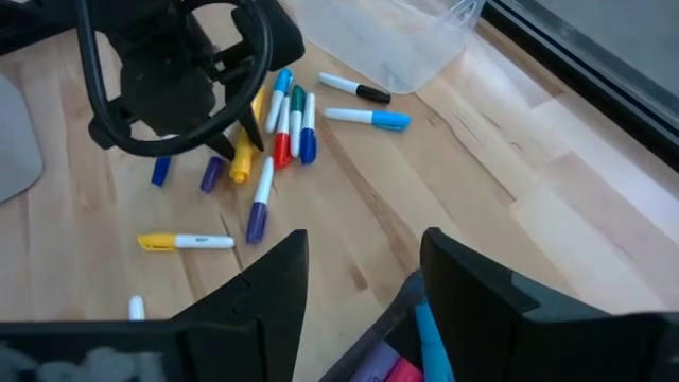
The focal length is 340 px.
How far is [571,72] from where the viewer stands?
0.33 meters

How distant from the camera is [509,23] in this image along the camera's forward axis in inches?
14.71

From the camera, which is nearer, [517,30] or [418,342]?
[418,342]

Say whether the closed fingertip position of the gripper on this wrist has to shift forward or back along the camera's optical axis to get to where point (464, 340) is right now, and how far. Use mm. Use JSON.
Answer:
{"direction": "back", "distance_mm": 28}

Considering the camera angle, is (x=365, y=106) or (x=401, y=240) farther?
(x=365, y=106)

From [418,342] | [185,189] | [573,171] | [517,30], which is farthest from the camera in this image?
[517,30]

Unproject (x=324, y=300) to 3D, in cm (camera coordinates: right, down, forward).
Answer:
(-1.0, 8.6, 27.0)

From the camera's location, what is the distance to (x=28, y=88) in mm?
438

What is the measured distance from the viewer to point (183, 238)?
11.71 inches

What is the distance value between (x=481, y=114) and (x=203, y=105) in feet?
0.83

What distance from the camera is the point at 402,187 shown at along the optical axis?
1.014 ft

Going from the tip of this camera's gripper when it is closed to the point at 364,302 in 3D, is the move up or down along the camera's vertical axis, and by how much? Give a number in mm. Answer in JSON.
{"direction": "down", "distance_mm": 68}

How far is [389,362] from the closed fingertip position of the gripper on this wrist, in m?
0.15

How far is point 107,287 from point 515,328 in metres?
0.33

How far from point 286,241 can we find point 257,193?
226mm

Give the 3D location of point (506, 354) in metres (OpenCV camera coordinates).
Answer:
(0.032, 0.031, 0.065)

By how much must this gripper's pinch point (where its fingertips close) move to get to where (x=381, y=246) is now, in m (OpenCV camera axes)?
(0.026, 0.028, 0.176)

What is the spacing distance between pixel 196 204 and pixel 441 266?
28.3cm

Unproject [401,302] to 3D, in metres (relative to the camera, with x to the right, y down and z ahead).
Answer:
(0.041, 0.072, 0.220)

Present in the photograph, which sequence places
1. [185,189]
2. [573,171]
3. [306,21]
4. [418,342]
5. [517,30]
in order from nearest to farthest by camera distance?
[418,342], [573,171], [185,189], [517,30], [306,21]

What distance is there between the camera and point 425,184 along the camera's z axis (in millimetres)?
308

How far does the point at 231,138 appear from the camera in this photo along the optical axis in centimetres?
35.4

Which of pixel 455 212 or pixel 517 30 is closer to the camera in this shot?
pixel 455 212

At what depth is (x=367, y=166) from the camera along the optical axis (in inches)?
12.74

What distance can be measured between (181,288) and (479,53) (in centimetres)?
37.6

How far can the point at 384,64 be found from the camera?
33.7cm

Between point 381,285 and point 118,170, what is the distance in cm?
29.0
